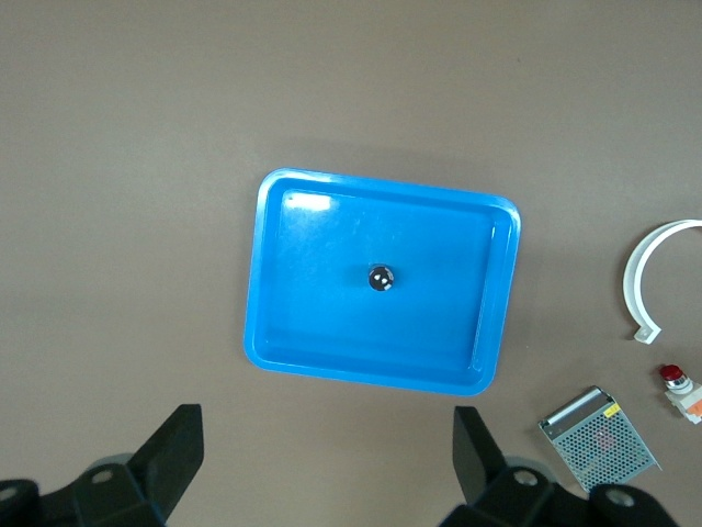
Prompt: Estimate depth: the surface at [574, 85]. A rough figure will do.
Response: Approximately 54 centimetres.

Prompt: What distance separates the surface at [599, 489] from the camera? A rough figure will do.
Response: Estimated at 10 centimetres.

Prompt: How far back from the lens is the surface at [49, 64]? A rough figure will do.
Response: The depth is 55 centimetres.

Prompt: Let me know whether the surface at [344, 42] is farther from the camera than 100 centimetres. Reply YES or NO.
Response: NO

